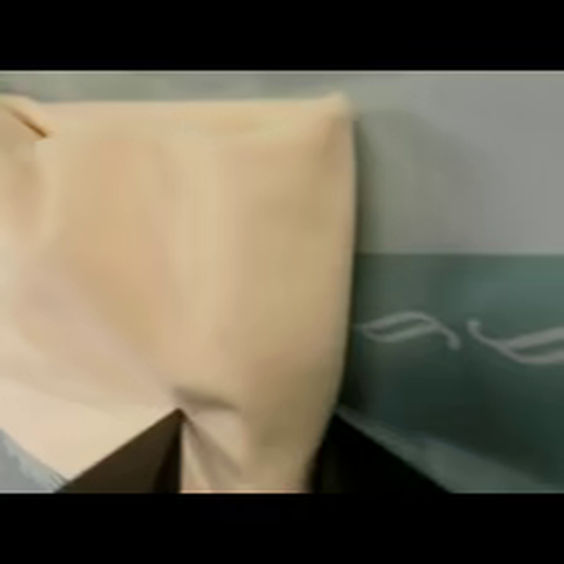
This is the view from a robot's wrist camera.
(1) Say the depth of the point at (482, 245).
[1] 222 millimeters
[2] 123 millimeters
Solution: [2]
(2) please estimate depth for the point at (366, 273)
[1] 75 millimeters
[2] 140 millimeters
[3] 40 millimeters
Solution: [2]
(3) Estimate the camera's range to the point at (545, 353).
[1] 228 millimeters
[2] 123 millimeters
[3] 67 millimeters
[4] 421 millimeters
Solution: [2]
(4) The point at (391, 174) vs the point at (419, 391), which is nearer the lens?
[1] the point at (419, 391)
[2] the point at (391, 174)
Solution: [2]
(5) How far is the point at (489, 313) from me, looking through this camera?
[1] 193 millimeters
[2] 129 millimeters
Solution: [2]
(6) Any idea how far the point at (482, 245) is from the point at (419, 391)?
[1] 47 millimeters
[2] 84 millimeters
Solution: [1]
(7) please estimate depth for the point at (524, 383)
[1] 38 millimeters
[2] 129 millimeters
[3] 70 millimeters
Solution: [2]
